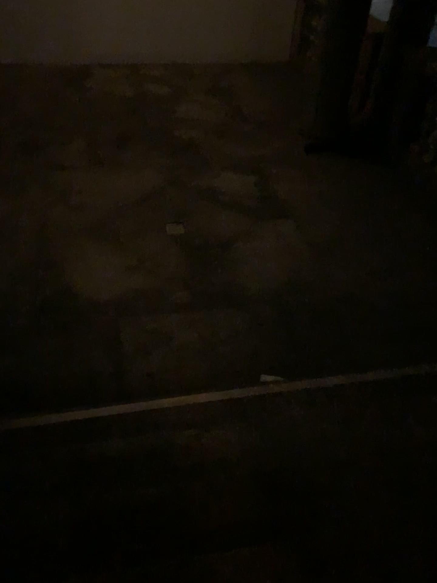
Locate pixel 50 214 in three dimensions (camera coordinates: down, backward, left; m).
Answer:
(-0.57, -3.88, 1.35)

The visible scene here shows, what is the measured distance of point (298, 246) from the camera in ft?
12.3

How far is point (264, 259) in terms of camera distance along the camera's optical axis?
3574 millimetres

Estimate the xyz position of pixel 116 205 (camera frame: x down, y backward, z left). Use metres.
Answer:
(-0.68, -4.05, 0.85)

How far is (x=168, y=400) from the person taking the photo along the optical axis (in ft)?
8.02

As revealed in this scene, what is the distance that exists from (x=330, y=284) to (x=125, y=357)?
5.02 feet

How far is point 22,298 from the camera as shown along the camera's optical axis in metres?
3.12

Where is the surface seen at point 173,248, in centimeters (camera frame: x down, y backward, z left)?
(-28, -362, 34)

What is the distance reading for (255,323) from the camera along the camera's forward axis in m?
3.05

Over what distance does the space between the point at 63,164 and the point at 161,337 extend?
2.46m

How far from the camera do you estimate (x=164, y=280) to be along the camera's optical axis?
3332 millimetres

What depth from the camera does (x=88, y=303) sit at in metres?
3.11

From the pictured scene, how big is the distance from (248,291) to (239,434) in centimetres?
134

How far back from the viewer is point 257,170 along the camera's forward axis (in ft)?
15.3

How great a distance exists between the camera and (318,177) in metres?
4.63
